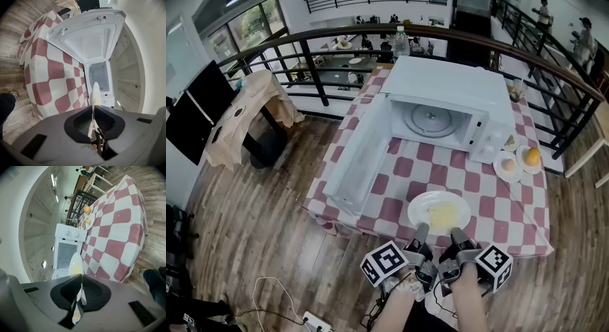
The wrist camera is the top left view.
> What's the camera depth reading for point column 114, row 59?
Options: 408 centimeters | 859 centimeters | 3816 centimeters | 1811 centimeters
408 centimeters
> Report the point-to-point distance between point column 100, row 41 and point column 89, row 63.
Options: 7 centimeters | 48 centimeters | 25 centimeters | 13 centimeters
25 centimeters
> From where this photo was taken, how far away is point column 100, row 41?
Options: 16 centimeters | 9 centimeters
16 centimeters
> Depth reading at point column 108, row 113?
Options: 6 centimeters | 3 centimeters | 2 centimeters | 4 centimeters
6 centimeters
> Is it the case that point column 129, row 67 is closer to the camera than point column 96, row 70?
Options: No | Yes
No
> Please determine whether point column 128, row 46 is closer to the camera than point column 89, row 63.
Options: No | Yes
No
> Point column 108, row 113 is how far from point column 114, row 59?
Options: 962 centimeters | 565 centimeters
565 centimeters
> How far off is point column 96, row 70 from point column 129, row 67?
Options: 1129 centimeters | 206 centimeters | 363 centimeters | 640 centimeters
363 centimeters
